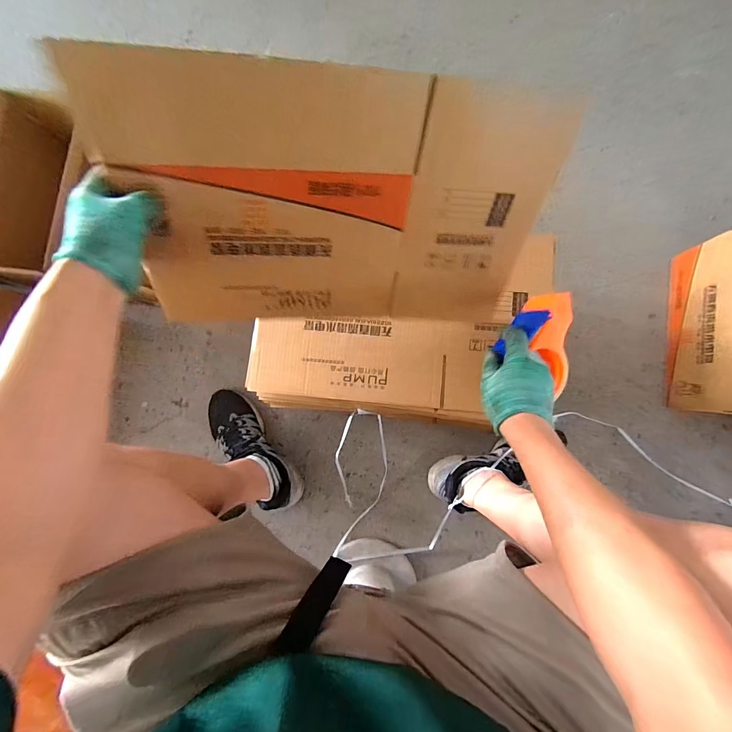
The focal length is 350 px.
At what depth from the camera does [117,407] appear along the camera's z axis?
78.9cm

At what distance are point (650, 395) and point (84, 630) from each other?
3.285 feet

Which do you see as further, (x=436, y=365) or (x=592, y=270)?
(x=592, y=270)

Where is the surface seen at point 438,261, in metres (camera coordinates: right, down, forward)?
(0.102, -0.147, 0.492)

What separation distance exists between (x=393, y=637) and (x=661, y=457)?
0.722m

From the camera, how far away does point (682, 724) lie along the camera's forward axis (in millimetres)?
220

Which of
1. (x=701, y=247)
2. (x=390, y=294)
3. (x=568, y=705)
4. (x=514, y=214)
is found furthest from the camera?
(x=701, y=247)

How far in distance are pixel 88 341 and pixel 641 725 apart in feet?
1.722

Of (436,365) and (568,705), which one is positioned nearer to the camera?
(568,705)

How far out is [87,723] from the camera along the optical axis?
31.7 cm

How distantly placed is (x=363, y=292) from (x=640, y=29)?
3.234 feet

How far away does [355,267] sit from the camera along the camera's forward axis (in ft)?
1.582

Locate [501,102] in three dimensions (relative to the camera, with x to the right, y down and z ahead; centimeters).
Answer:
(14.5, -28.1, 37.0)

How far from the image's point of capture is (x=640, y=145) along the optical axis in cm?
77.2

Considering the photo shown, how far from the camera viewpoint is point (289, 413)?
0.793m

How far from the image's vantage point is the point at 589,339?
2.526ft

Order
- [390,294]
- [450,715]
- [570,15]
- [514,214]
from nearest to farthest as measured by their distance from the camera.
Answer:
[450,715]
[514,214]
[390,294]
[570,15]

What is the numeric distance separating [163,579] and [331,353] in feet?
1.213

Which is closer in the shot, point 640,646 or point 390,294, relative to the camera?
point 640,646

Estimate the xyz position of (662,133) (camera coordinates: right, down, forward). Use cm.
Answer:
(64.9, -50.9, 76.0)

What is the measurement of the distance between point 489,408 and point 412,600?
0.262 metres

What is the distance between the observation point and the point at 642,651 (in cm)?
25.3

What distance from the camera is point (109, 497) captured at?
1.107ft
